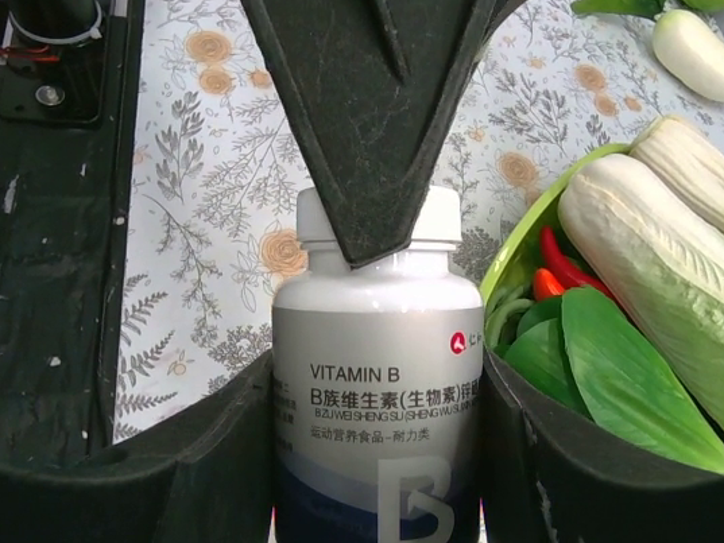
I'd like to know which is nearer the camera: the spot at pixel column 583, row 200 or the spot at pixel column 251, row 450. spot at pixel column 251, row 450
